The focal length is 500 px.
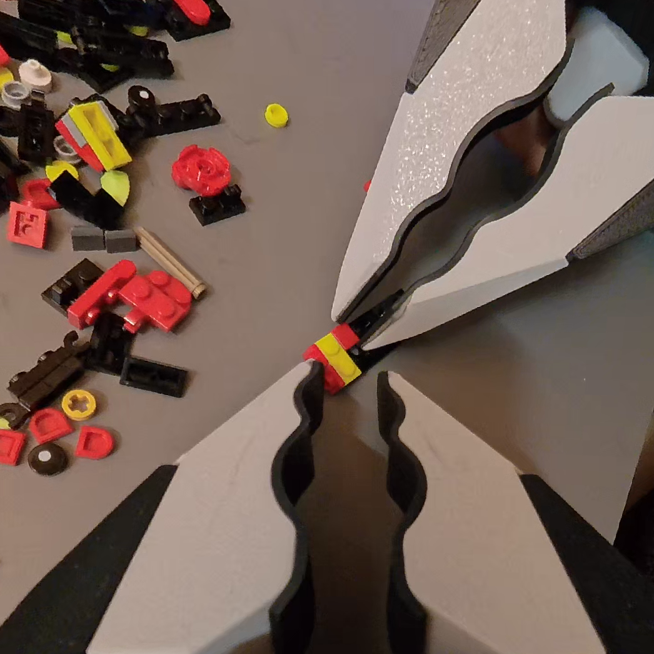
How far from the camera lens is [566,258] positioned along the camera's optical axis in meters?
0.14

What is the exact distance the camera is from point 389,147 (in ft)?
0.49

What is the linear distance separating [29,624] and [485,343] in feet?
0.56

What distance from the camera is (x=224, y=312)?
161 mm

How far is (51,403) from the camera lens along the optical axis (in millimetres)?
131

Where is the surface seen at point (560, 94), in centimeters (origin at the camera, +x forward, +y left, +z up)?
(16.5, -7.2, 6.8)

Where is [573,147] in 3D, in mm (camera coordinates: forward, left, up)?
(138, -65, 44)

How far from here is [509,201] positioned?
0.24 meters

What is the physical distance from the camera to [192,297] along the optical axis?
154 millimetres

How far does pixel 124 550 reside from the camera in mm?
75

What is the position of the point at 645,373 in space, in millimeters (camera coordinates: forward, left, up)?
(226, -150, -23)

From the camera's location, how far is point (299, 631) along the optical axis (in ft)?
0.22

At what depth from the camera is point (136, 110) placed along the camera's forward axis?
0.18m
